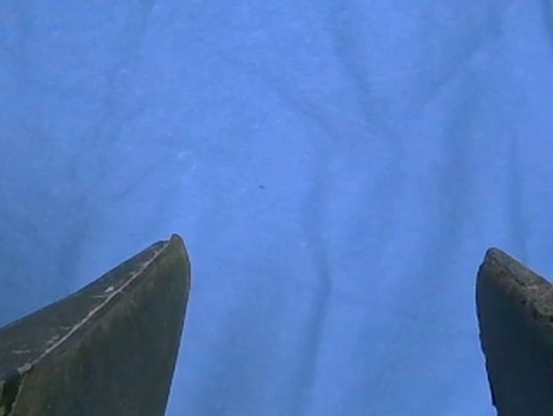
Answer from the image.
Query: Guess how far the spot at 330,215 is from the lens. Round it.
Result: 33 centimeters.
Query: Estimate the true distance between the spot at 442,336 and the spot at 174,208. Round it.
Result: 16 centimeters.
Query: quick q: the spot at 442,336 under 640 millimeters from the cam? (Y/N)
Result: Y.
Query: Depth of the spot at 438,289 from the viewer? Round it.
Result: 36 centimeters.
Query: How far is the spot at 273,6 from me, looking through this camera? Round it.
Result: 31 centimeters.
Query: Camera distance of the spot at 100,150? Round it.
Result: 29 centimeters.
